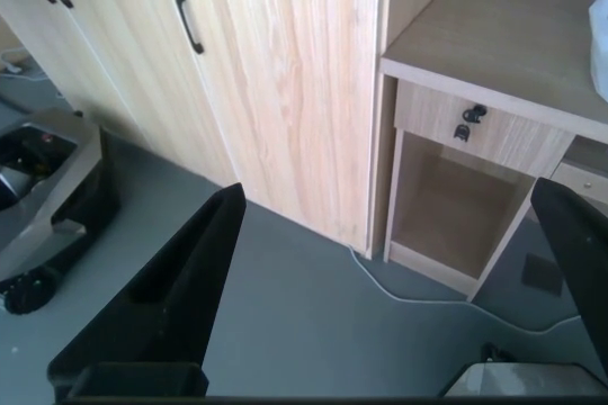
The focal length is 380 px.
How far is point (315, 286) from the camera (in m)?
1.102
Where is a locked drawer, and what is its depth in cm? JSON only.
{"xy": [495, 135], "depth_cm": 62.9}
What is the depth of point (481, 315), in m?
1.058
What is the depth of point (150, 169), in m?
1.333
